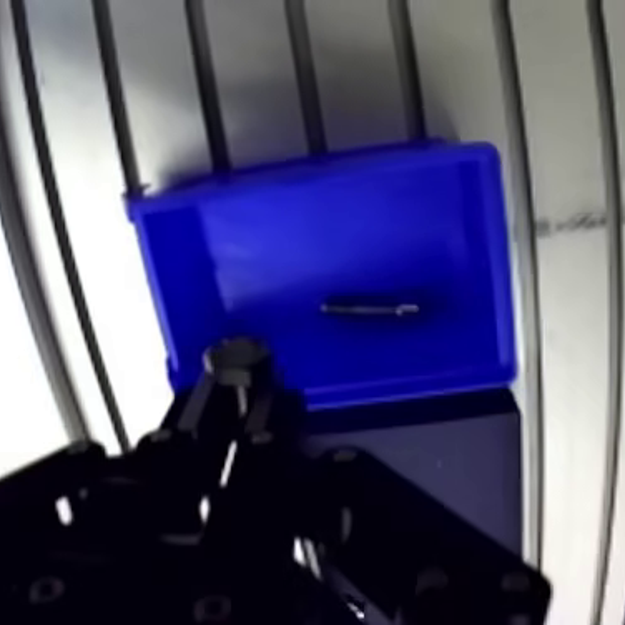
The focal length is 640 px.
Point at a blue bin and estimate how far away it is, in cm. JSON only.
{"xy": [300, 243], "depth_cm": 32.4}
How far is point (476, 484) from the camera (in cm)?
34.9
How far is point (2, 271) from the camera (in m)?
0.32
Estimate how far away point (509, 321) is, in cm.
26.4
